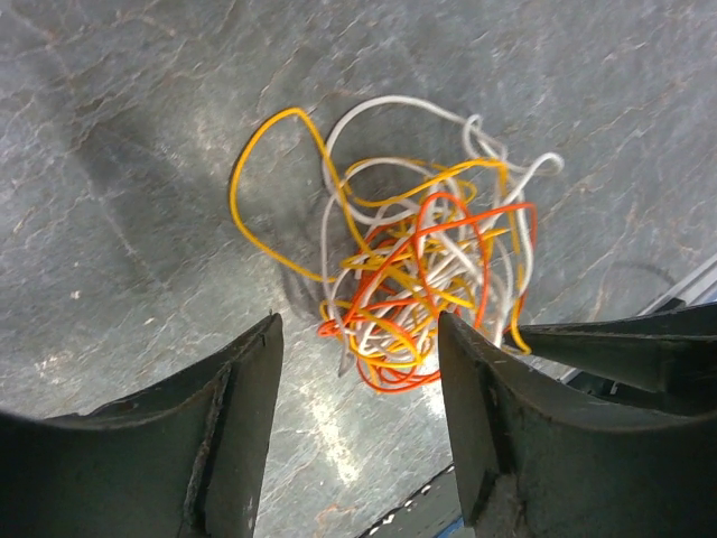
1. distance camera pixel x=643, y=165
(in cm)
31.6 centimeters
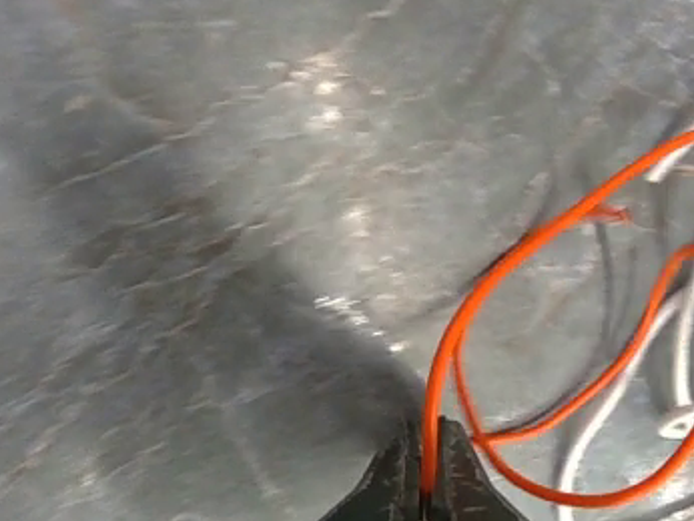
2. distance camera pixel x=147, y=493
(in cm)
13.8 centimeters
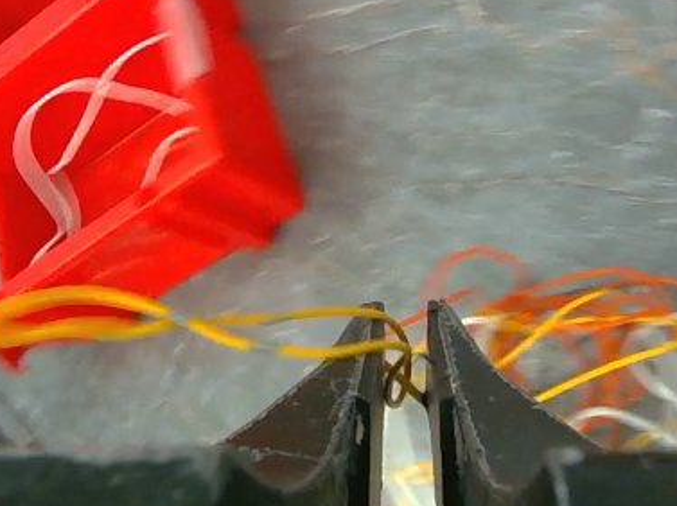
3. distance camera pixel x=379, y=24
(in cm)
33.6 centimeters
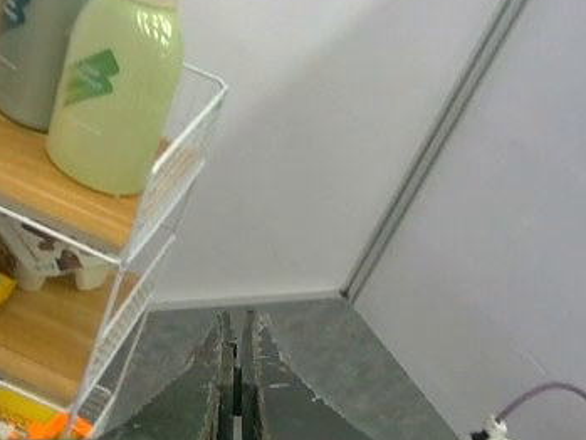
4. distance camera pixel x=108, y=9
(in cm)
42.4 centimeters
